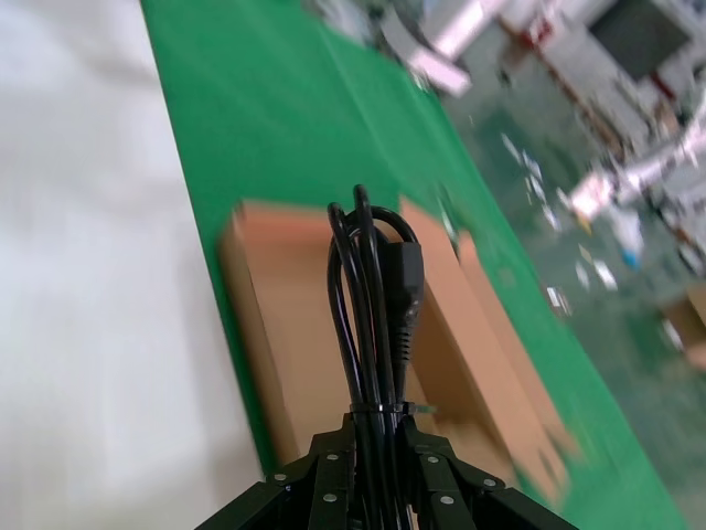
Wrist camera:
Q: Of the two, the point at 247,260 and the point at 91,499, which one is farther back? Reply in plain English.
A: Ranking the point at 247,260 and the point at 91,499 by depth, the farther comes out as the point at 247,260.
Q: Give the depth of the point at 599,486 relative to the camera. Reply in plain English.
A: The estimated depth of the point at 599,486 from the camera is 503 millimeters.
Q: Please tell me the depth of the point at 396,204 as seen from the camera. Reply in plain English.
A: Measured from the camera, the point at 396,204 is 576 millimeters away.
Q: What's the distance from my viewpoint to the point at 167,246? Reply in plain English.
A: Looking through the camera, the point at 167,246 is about 320 millimeters away.
